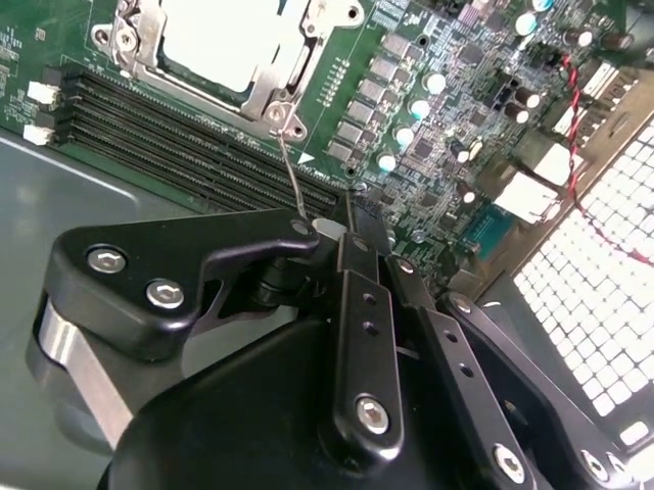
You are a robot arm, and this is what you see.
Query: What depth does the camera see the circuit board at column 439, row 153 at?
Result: ~8 inches
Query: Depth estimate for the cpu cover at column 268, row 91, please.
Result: ~7 inches
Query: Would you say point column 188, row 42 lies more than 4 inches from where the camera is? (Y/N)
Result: Y
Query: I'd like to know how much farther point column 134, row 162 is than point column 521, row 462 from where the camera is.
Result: ~5 inches
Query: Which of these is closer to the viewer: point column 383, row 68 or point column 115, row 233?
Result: Point column 115, row 233
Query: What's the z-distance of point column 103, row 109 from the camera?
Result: ~7 inches
